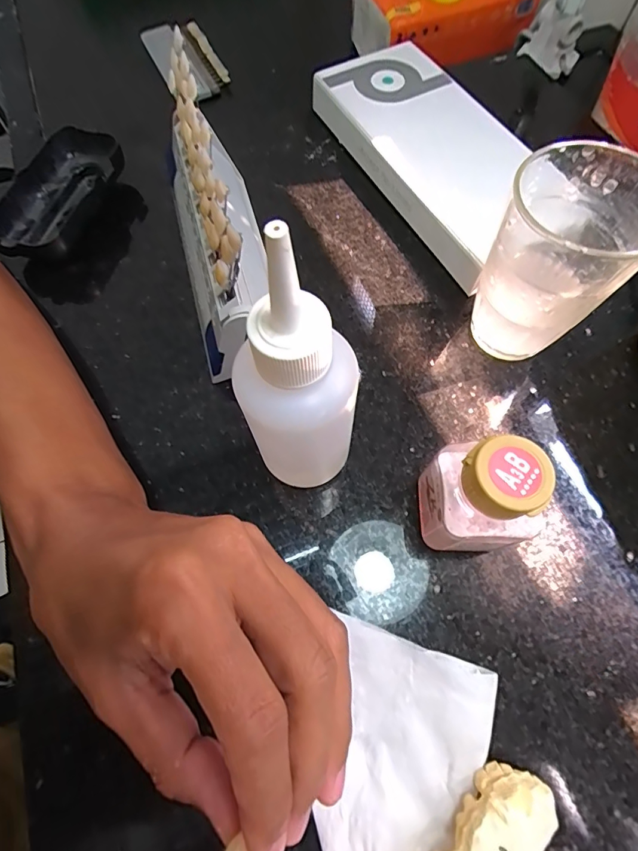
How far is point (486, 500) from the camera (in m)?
0.17
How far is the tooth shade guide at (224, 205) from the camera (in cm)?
23.9
